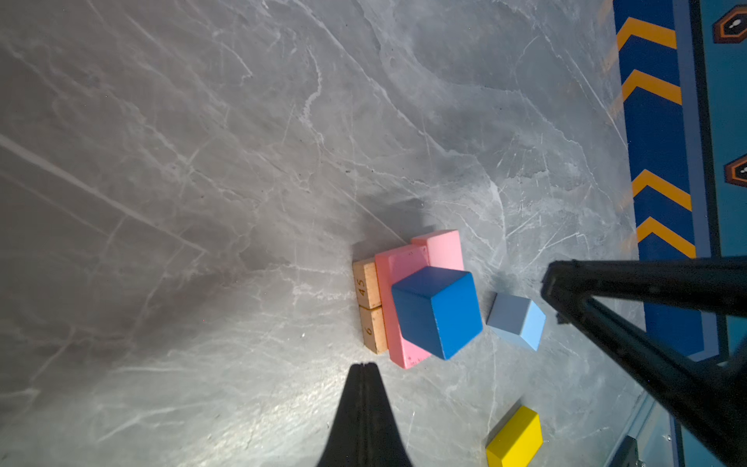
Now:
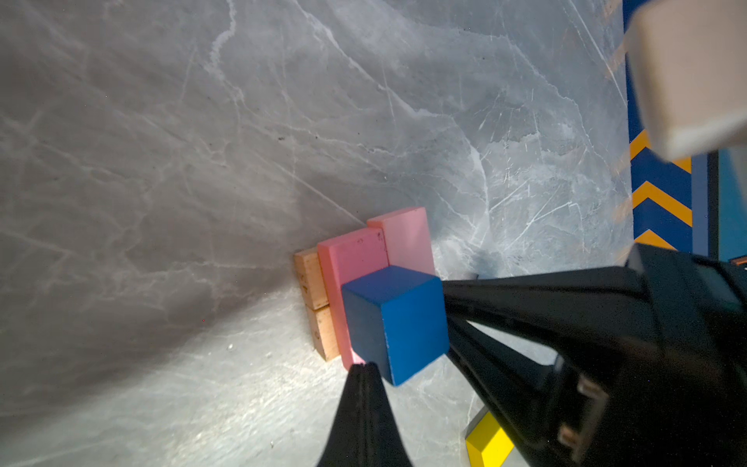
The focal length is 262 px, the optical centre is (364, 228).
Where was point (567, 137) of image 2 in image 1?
[573, 175]
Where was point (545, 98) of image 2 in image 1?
[552, 141]
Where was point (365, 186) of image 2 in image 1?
[406, 211]
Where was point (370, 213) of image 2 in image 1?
[410, 233]
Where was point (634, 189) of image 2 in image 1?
[638, 224]
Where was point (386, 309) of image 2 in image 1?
[440, 303]
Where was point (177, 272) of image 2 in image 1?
[271, 271]
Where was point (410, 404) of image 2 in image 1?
[438, 406]
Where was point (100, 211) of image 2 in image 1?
[226, 222]
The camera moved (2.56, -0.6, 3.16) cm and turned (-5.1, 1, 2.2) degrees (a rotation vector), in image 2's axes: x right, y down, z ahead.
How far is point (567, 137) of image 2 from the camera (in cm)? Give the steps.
In image 1: (573, 175)
Lens distortion: small
With the camera's turn undone = (573, 175) rotated by (5.1, -1, -2.2) degrees = (568, 143)
Disparity in y = 143 − 137 = 6 px, too small to triangulate
Depth by eye ≈ 28.8 cm
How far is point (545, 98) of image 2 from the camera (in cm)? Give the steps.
In image 1: (552, 141)
Lens distortion: small, but non-square pixels can throw off triangulation
Depth by eye ≈ 26.0 cm
